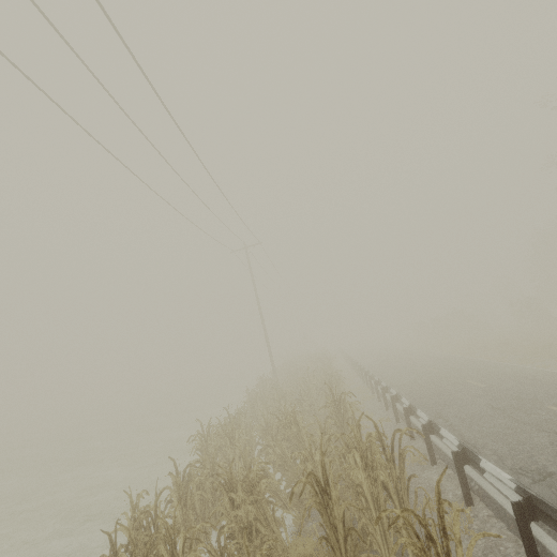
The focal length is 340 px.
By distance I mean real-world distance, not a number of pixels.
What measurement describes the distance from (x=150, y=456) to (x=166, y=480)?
423 cm

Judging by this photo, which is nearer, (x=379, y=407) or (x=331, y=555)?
(x=331, y=555)

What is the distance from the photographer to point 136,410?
34.4m

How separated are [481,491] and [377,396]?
31.9ft

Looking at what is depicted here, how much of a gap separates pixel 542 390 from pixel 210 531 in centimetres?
1176

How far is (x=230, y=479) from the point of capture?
20.5ft

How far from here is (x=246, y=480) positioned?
21.2ft

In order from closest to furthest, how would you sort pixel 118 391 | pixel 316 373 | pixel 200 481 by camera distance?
pixel 200 481, pixel 316 373, pixel 118 391

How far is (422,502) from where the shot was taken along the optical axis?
7.07 m

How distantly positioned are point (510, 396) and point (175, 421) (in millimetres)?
20220

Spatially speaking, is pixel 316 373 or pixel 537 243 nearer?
pixel 316 373

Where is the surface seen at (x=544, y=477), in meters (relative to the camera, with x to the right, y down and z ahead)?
(4.96, 3.68, 6.73)

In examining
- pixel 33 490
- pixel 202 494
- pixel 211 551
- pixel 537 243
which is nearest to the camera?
pixel 211 551

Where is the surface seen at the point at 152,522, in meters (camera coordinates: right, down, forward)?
(-2.06, 3.94, 5.89)

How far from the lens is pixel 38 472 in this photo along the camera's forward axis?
57.9 feet

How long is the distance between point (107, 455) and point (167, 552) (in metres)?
15.9

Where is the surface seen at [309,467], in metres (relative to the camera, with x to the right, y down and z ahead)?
(0.55, 3.44, 6.58)

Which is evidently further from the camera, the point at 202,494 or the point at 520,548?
the point at 202,494
